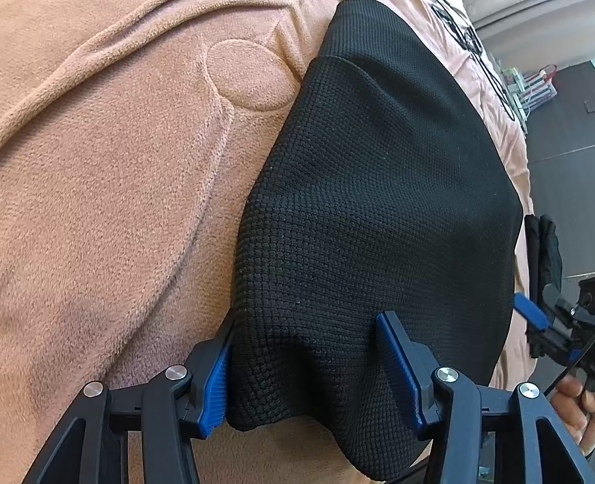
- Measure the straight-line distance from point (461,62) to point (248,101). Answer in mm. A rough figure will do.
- 456 millimetres
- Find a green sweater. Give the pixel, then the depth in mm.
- I don't see a green sweater.
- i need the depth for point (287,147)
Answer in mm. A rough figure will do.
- 115 millimetres
